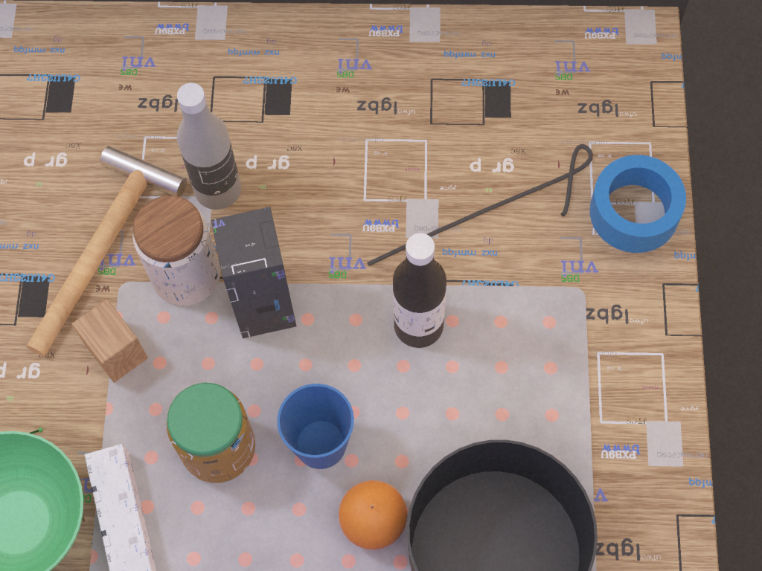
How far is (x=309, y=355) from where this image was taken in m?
1.620

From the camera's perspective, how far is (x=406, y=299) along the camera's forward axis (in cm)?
149.1

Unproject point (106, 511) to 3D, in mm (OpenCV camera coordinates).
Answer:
(-306, 253, 1510)

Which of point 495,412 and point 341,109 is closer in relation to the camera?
point 495,412

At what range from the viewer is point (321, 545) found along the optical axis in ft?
5.026

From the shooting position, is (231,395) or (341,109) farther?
(341,109)

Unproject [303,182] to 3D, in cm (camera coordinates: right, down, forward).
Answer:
(-9.8, -13.0, 171.2)

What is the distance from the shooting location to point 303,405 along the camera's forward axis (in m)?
1.537

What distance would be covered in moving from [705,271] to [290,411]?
3.512 feet

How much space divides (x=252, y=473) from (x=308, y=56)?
1.856 ft

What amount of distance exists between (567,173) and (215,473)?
1.899 feet

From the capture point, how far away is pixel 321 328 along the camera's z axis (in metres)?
1.633

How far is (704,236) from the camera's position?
2.370 m

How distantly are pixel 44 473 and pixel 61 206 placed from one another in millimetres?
351

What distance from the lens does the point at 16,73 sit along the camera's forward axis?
5.844ft

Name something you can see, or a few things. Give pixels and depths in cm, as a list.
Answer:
- box [254, 272]: 146.0 cm

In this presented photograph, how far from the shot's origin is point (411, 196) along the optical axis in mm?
1701
